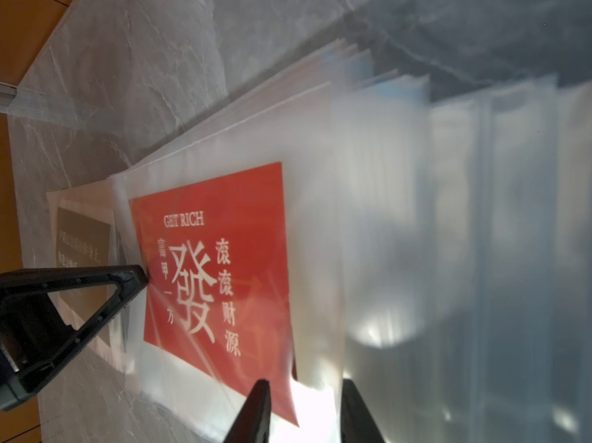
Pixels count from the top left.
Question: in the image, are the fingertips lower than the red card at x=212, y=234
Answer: Yes.

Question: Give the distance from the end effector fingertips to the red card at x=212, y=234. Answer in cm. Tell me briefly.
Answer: Close to 7.8 cm.

